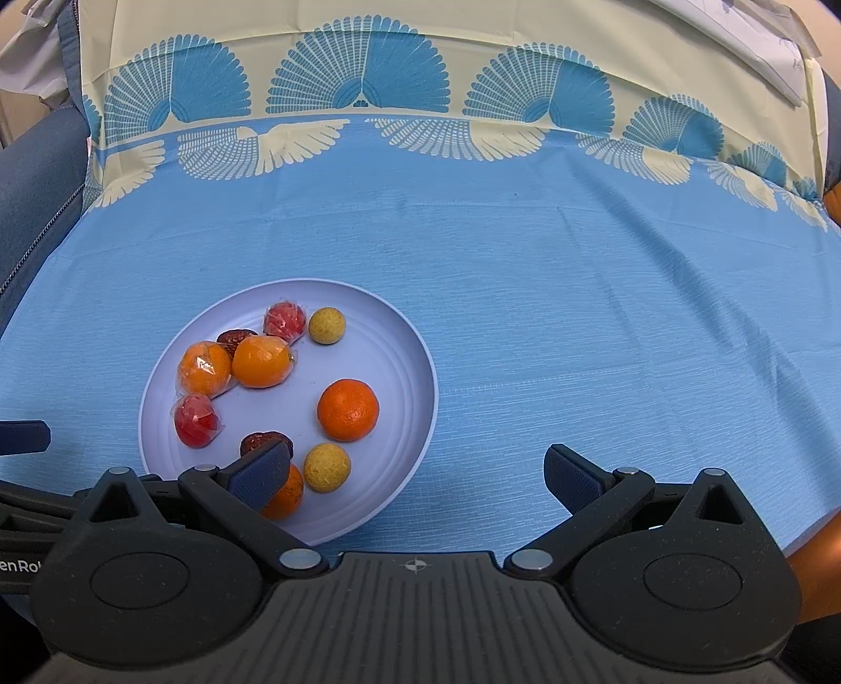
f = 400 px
Quick check: width of the orange near column 348, row 407? In mm, please. No need to be exact. Leave out the unit.
Answer: 37
Which one is closer to the lens, the orange near column 348, row 407 or the plate near column 381, row 350, in this image?
Answer: orange
What distance separates the blue cloth near column 600, row 310 from the yellow round fruit near column 328, row 461? In mm, please. No need to be exact. Leave out the unit.
Answer: 254
closest to cam between the blue cloth near column 600, row 310 and the yellow round fruit near column 328, row 461?
Answer: yellow round fruit
